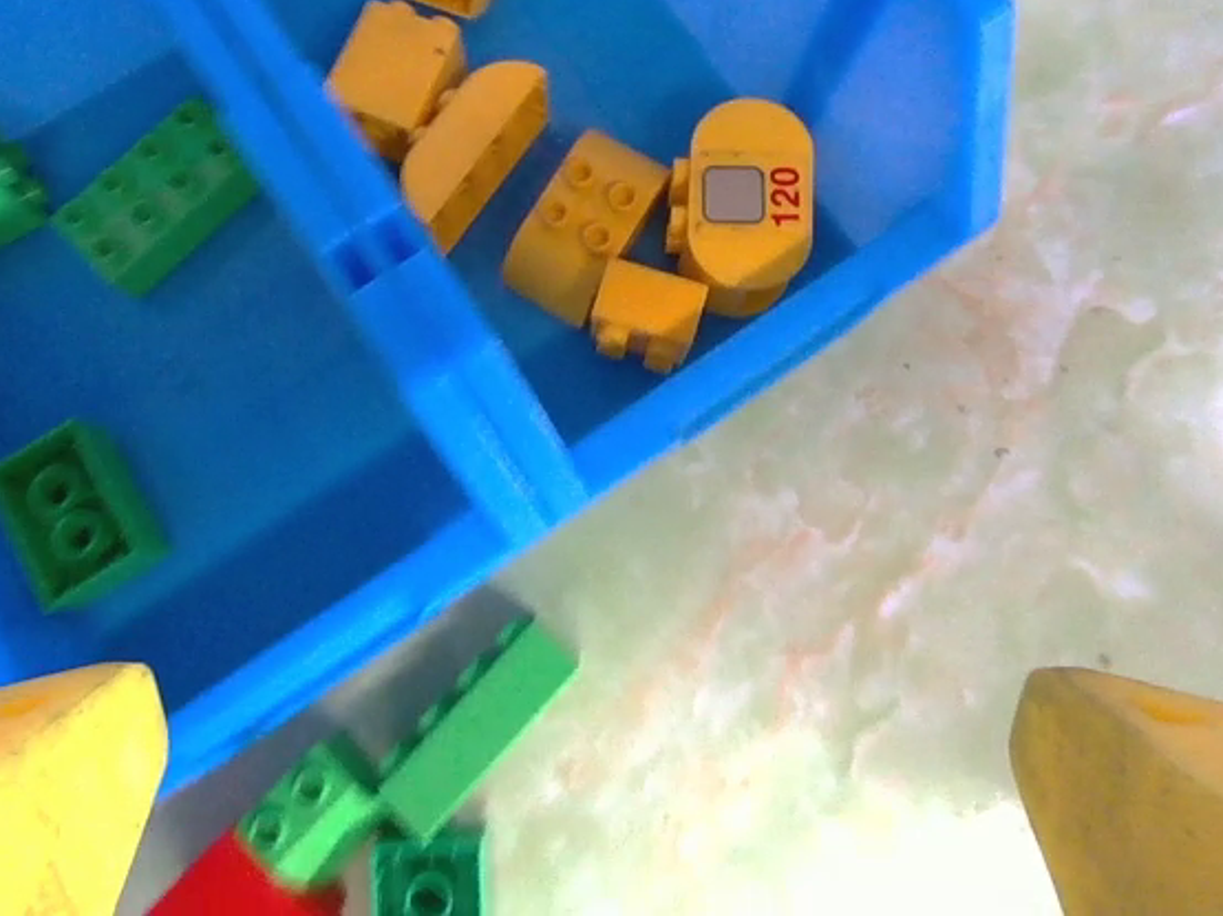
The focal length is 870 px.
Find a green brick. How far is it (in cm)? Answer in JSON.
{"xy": [71, 508], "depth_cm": 26.2}
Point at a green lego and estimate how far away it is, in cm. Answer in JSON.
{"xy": [184, 182], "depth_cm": 28.4}
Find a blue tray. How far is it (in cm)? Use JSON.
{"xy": [349, 424], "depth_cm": 28.6}
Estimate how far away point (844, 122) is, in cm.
25.9
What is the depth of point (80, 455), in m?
0.266
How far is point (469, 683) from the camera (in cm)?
24.5
